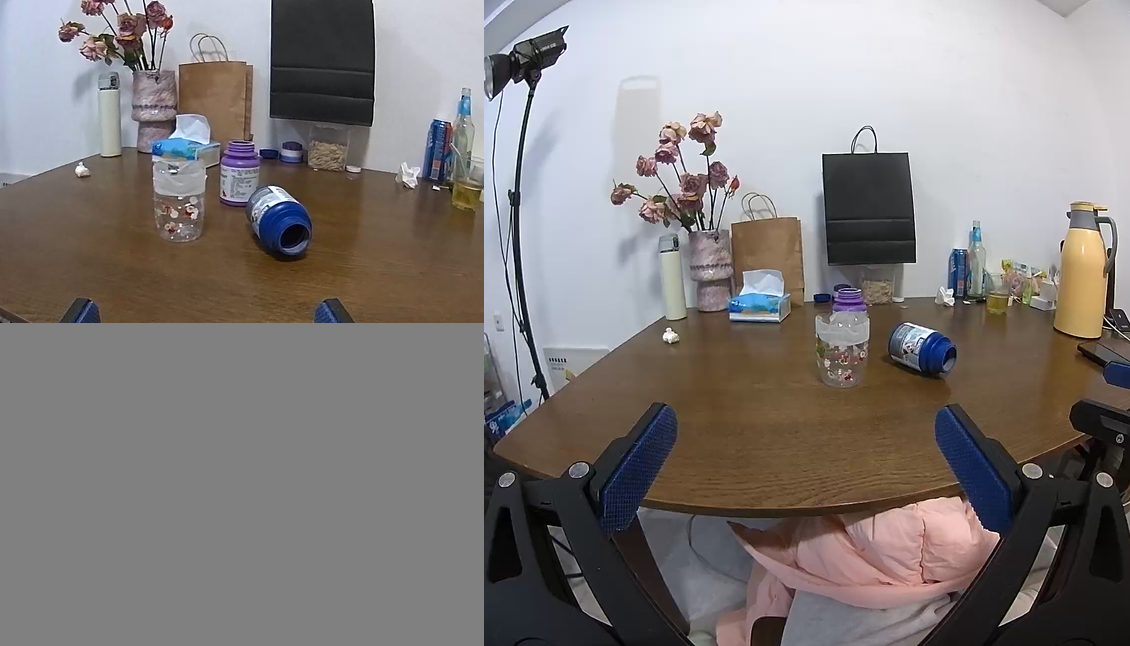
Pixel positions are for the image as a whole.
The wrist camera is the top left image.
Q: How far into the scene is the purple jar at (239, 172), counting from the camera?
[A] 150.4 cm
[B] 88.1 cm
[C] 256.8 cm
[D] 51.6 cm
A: D
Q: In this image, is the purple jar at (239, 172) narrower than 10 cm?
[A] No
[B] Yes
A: B
